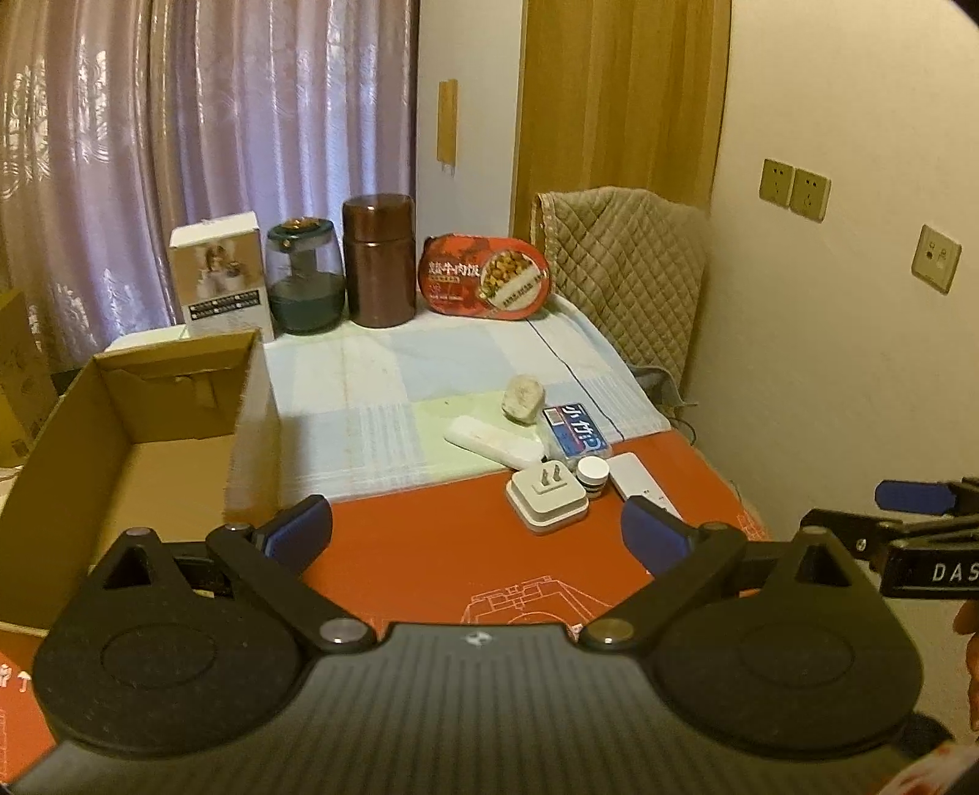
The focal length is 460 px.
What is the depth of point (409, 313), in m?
0.70
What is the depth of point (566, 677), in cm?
5.0
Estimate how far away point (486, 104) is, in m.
0.78
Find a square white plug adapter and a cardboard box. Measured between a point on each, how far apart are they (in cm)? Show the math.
Square white plug adapter: at (545, 495), depth ≈ 39.2 cm
Cardboard box: at (161, 437), depth ≈ 43.7 cm
Gap in the image plane ≈ 42.9 cm
Depth gap = 43.7 - 39.2 = 4.5 cm
Straight-line distance = √(gap in the image plane² + depth gap²) = √(42.9² + 4.5²) = 43.1 cm
